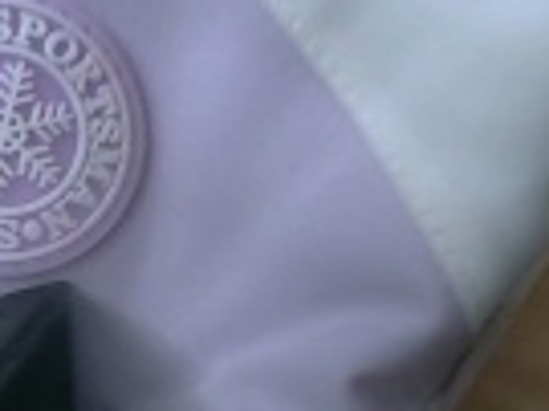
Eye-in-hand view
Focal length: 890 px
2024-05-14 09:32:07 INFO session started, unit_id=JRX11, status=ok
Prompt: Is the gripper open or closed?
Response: Can't tell from this view.

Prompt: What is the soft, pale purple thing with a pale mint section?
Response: It looks like a piece of fabric, possibly a garment or a bag.

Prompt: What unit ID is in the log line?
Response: The unit ID is JRX11.

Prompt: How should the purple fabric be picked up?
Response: Pinch a fold of it gently and lift slowly so it doesn't snag or slip.

Prompt: In this picture, how far from the camera is the spot at <441, 120>? [millimetres] Just the number.
Response: 99

